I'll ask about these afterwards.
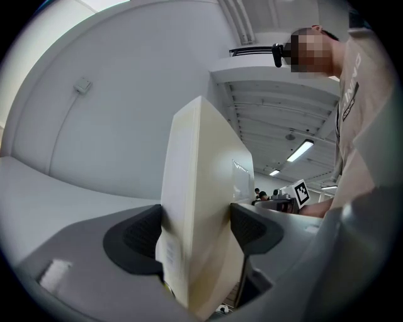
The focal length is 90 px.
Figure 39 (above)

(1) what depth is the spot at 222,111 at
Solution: Close to 161.1cm.
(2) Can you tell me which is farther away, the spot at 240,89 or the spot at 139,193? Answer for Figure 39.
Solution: I think the spot at 240,89.
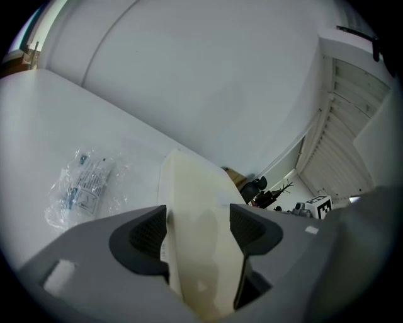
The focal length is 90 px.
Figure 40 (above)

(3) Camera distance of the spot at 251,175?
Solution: About 116.4cm.
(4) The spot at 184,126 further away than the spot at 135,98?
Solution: yes
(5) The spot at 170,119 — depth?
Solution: It's roughly 40.5cm from the lens.
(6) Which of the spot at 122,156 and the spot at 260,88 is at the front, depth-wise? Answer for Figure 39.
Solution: It's the spot at 122,156.
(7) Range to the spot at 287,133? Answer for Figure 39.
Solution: Somewhere near 169.4cm.
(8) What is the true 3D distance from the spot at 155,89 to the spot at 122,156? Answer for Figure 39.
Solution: Around 52.8cm, point to point.
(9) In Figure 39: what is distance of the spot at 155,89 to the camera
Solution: Around 57.3cm.
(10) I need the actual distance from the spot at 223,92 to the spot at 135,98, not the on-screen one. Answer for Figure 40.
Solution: It comes to 39.0cm.
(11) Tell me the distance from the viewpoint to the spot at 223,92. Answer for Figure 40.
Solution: Maybe 39.8cm.
